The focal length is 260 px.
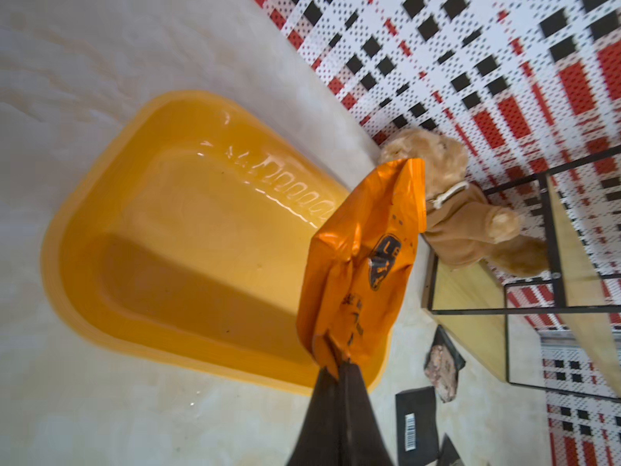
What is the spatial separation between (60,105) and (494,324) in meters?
0.67

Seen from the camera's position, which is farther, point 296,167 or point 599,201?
point 599,201

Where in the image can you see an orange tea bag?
[365,258]

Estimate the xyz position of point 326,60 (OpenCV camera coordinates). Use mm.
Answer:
(24, -234, 376)

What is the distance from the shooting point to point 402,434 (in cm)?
30.7

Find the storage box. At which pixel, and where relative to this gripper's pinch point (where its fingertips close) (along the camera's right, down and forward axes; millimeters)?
[54, 261], offset (-125, -37, 36)

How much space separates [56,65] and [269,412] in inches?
11.56

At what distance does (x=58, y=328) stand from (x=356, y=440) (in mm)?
198

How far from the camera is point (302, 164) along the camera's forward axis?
0.780ft

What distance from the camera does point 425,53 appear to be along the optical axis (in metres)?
0.32

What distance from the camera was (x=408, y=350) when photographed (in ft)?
1.15

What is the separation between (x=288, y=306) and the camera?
25.9 centimetres

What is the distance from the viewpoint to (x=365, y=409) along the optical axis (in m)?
0.07

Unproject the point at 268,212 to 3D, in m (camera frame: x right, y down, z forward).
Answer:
(-0.041, -0.020, 0.272)

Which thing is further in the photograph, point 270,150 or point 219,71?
point 219,71

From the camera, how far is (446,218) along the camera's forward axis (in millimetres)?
348

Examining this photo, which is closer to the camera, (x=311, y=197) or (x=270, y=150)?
(x=270, y=150)

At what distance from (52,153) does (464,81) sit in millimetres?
423

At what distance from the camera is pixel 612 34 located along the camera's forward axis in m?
0.24
